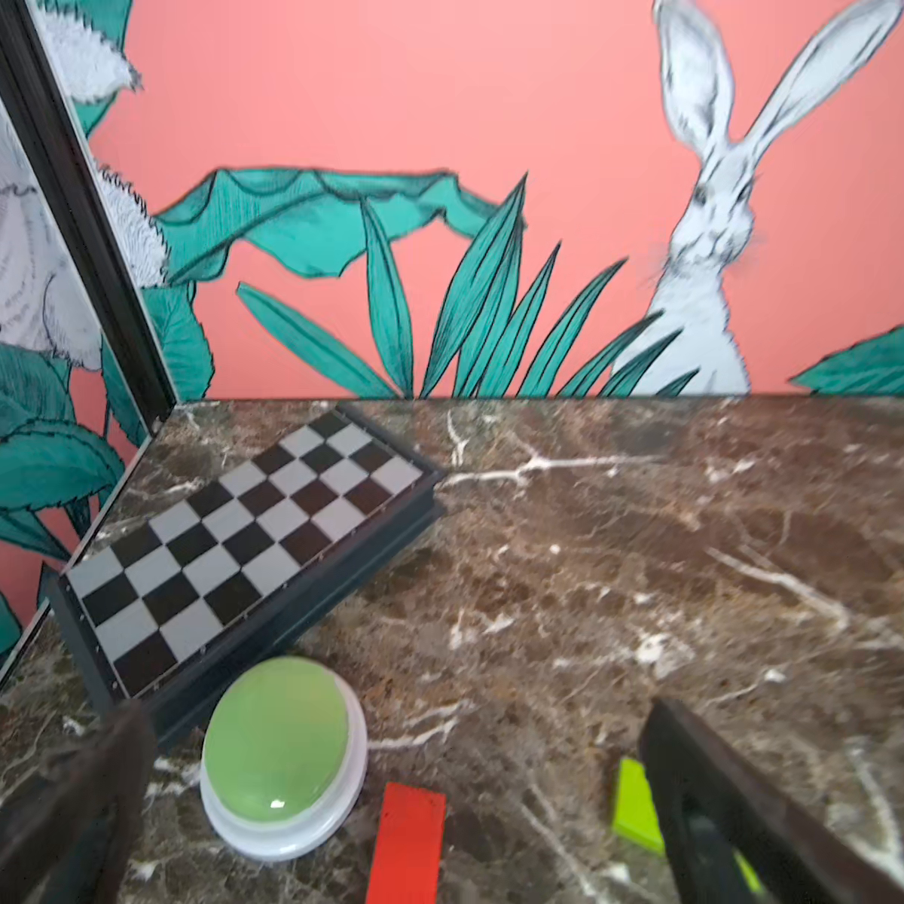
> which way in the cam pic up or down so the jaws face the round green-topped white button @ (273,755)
down
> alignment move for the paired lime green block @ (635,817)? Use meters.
right 0.112 meters, then down 0.166 meters
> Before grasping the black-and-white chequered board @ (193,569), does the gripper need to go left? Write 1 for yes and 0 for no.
1
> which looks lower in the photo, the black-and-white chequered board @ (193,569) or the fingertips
the fingertips
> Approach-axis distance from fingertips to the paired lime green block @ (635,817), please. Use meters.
0.073 meters
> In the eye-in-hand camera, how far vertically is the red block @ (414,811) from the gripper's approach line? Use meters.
down 0.169 meters
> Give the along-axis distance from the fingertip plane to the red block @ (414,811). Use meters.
0.077 meters
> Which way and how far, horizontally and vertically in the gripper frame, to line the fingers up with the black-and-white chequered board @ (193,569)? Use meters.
left 0.128 meters, then down 0.128 meters
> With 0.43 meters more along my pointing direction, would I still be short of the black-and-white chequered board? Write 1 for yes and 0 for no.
0
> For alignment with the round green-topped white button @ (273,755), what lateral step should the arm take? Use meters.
left 0.059 meters
